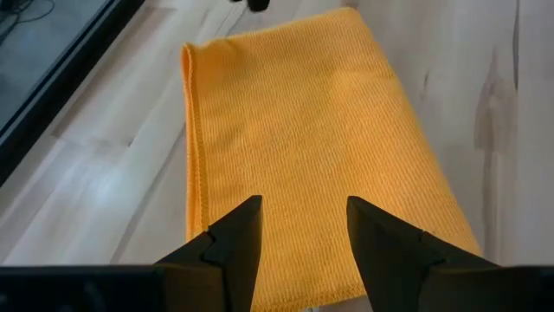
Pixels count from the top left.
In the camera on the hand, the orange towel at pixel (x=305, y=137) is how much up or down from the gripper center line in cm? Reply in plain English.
About 0.6 centimetres up.
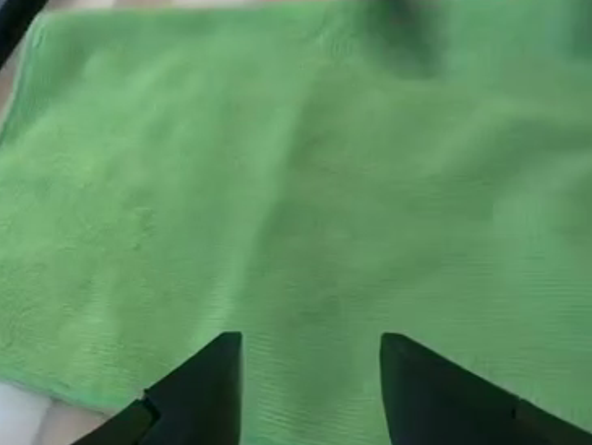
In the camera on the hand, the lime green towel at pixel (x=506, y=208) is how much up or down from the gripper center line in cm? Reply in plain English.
About 1.3 centimetres up.
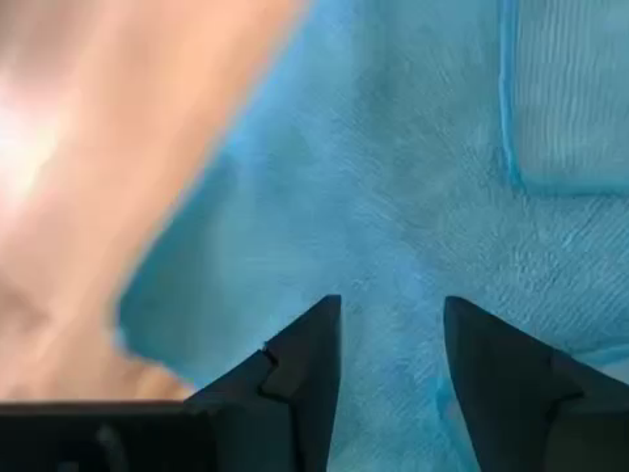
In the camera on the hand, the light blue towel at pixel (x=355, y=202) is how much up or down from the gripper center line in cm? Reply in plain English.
About 1.9 centimetres up.
